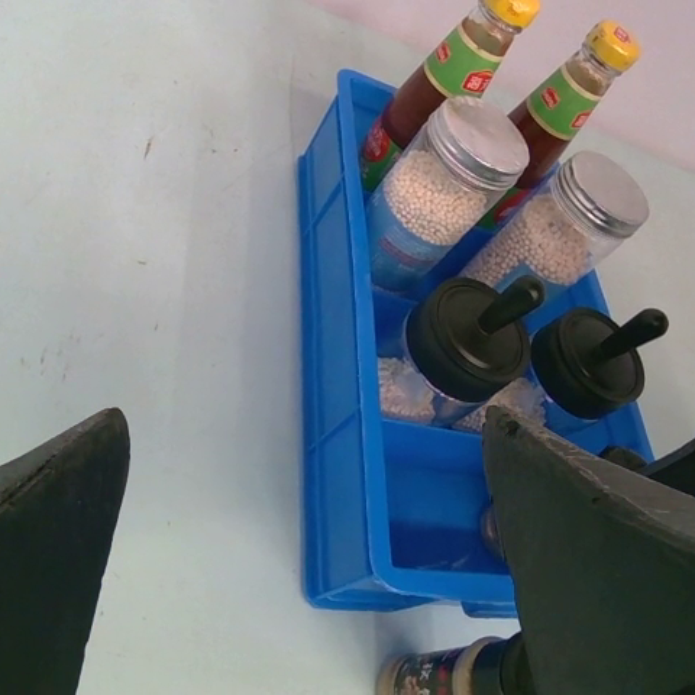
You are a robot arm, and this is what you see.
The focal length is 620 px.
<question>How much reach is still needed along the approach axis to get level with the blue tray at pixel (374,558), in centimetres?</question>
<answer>1.8</answer>
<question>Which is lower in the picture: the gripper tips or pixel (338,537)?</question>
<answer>pixel (338,537)</answer>
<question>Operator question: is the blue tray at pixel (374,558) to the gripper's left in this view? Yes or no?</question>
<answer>no</answer>
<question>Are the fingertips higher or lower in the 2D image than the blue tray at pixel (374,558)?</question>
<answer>higher</answer>
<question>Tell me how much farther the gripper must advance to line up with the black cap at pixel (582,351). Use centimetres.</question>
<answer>13.5</answer>
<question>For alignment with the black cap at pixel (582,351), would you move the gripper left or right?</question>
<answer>right</answer>
